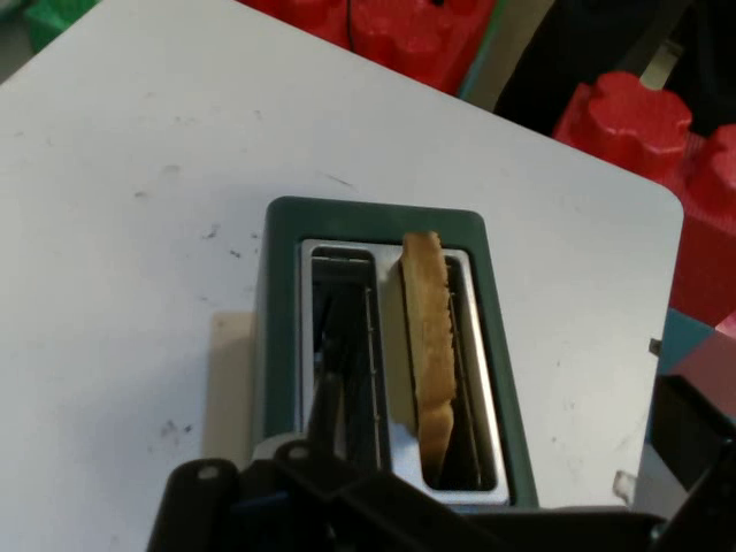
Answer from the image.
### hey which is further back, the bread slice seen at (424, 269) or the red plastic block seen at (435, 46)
The red plastic block lies farther out.

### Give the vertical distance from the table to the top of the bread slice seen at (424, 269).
It reaches 213 mm.

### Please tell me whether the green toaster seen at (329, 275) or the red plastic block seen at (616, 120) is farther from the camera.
The red plastic block, by depth.

